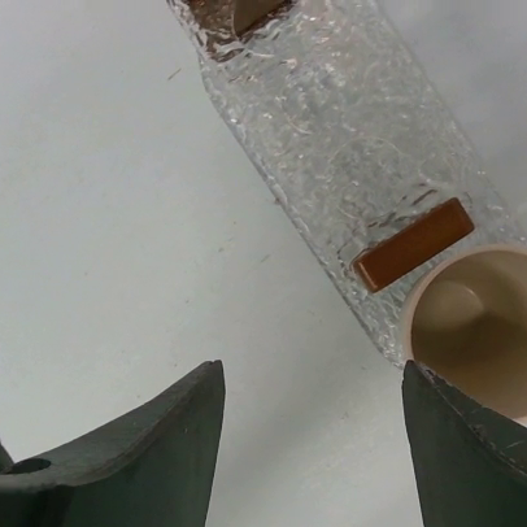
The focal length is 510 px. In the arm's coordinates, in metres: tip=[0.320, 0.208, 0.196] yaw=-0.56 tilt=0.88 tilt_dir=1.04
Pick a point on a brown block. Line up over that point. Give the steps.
Brown block: pixel (386, 262)
Spot straight below the gripper: (323, 338)
Offset right in the picture: about 0.031 m
Offset up in the picture: about 0.041 m
Picture right, in the arm's axes = (cos(yaw), sin(yaw)) = (cos(-0.56), sin(-0.56)) = (0.847, -0.531)
Picture up, in the arm's axes = (-sin(yaw), cos(yaw)) = (0.531, 0.847)
Move = offset right * picture right + offset up * picture up = 0.031 * (0.847, -0.531) + 0.041 * (0.531, 0.847) = (0.048, 0.018) m
New position = tip + move = (0.320, 0.208) + (0.048, 0.018) = (0.368, 0.226) m
Length of the move = sqrt(0.048^2 + 0.018^2) = 0.051 m
Lined up already (within 0.02 m)? 0.051 >= 0.02, so no
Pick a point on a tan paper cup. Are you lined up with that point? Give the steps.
Tan paper cup: pixel (496, 321)
Spot straight below the gripper: (323, 338)
Offset right in the picture: about 0.103 m
Offset up in the picture: about 0.011 m
Picture right, in the arm's axes = (cos(yaw), sin(yaw)) = (cos(-0.56), sin(-0.56)) = (0.847, -0.531)
Picture up, in the arm's axes = (-sin(yaw), cos(yaw)) = (0.531, 0.847)
Move = offset right * picture right + offset up * picture up = 0.103 * (0.847, -0.531) + 0.011 * (0.531, 0.847) = (0.093, -0.045) m
New position = tip + move = (0.320, 0.208) + (0.093, -0.045) = (0.413, 0.163) m
Length of the move = sqrt(0.093^2 + (-0.045)^2) = 0.103 m
Lined up (within 0.02 m)? 0.103 >= 0.02, so no
